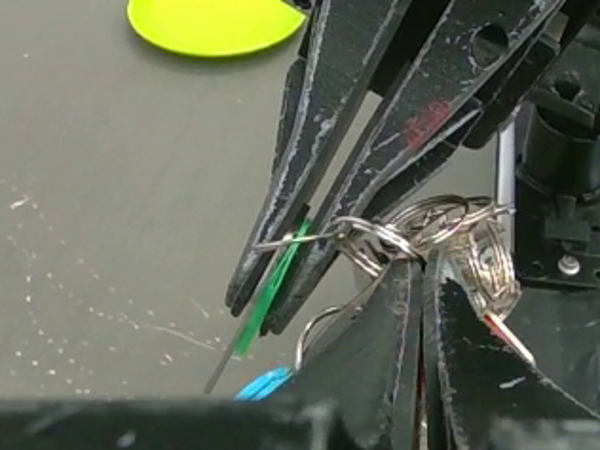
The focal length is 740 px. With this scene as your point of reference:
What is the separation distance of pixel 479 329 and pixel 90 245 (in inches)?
16.50

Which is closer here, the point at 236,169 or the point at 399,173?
the point at 399,173

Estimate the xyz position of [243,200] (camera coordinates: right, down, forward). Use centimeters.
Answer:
(-3.6, -1.7, 51.3)

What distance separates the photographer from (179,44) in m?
0.62

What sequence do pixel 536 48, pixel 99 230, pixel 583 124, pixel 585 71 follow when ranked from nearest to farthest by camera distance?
pixel 536 48 → pixel 585 71 → pixel 583 124 → pixel 99 230

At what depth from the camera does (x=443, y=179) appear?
1.708ft

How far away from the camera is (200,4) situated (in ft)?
2.21

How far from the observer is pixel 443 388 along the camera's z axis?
8.2cm

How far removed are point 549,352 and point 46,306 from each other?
0.964 ft

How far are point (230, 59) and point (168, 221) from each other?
0.594ft

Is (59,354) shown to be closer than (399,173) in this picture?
No

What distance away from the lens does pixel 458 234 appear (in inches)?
6.21

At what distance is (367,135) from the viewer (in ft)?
0.53

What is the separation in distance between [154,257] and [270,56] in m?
0.23

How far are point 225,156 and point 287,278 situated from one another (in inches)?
15.12

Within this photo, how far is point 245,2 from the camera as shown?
675 mm

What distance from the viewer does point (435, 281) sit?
4.96 inches

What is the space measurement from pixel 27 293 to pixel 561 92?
33.4 centimetres

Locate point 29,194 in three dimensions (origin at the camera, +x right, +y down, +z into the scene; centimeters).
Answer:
(-17.7, -2.1, 52.4)

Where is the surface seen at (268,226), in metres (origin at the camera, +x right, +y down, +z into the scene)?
(-0.006, 0.000, 0.167)

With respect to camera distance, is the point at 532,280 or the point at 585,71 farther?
the point at 532,280

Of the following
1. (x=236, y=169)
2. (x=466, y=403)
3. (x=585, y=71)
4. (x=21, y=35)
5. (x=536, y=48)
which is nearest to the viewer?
(x=466, y=403)

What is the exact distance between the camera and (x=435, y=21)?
15.2 cm
